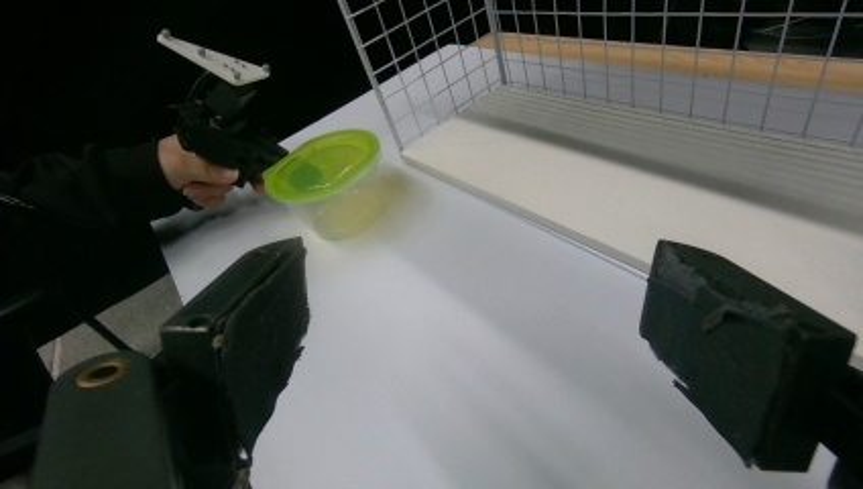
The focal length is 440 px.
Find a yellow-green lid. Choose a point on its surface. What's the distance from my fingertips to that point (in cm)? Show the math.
Where the fingertips would meet: at (465, 269), depth ≈ 11.2 cm
Yellow-green lid: at (330, 159), depth ≈ 42.7 cm
Ahead = object depth - fingertip depth = 42.7 - 11.2 = 31.5 cm
Right of the fingertips ≈ -10.5 cm
Down from the fingertips ≈ -8.7 cm
Distance = √(ahead² + right² + down²) = √(31.5² + (-10.5)² + (-8.7)²) = 34.3 cm
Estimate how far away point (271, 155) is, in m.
0.440
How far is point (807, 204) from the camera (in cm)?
26.0
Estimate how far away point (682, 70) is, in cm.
43.6
